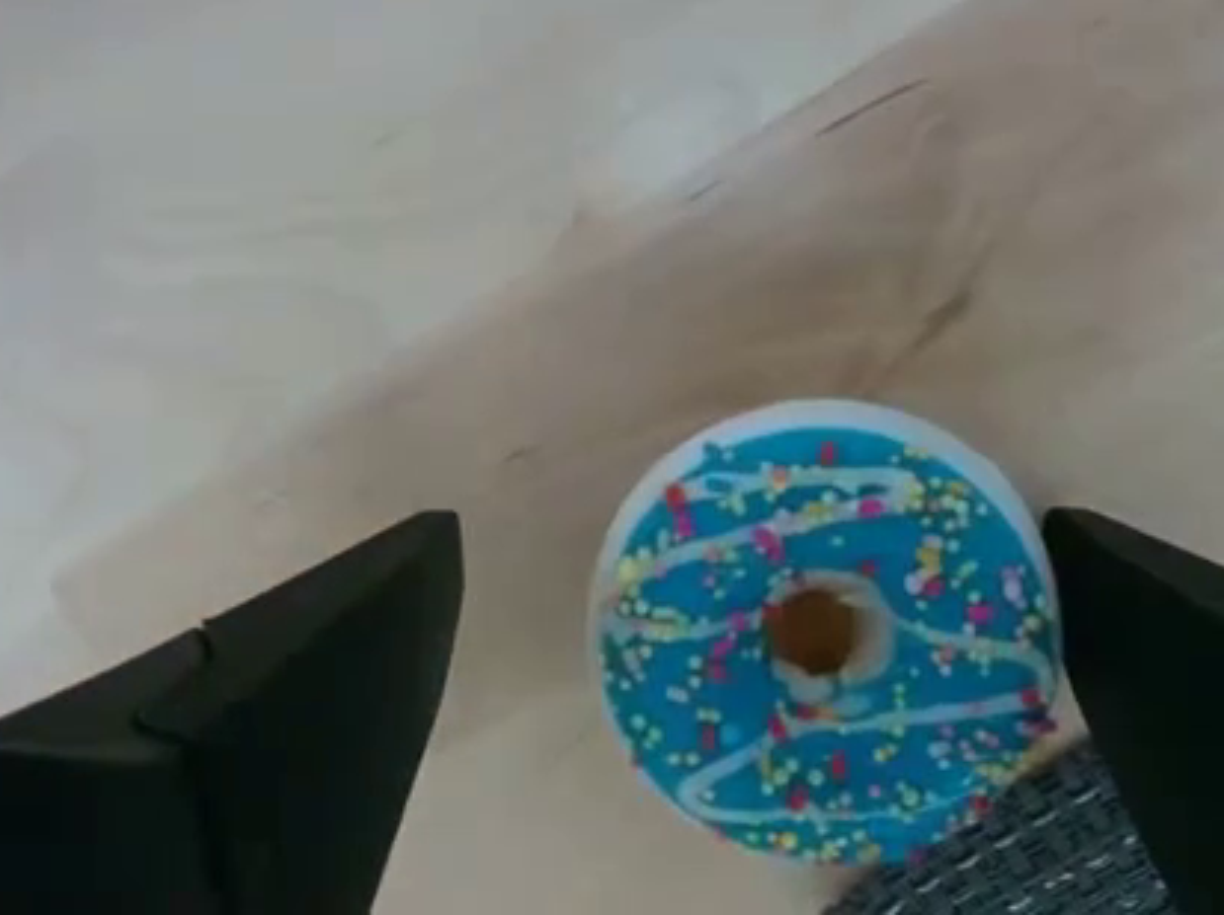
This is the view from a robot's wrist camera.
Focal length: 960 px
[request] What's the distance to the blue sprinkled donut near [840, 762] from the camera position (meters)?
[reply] 0.090 meters
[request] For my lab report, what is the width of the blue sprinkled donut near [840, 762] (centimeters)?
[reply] 4.3 centimeters
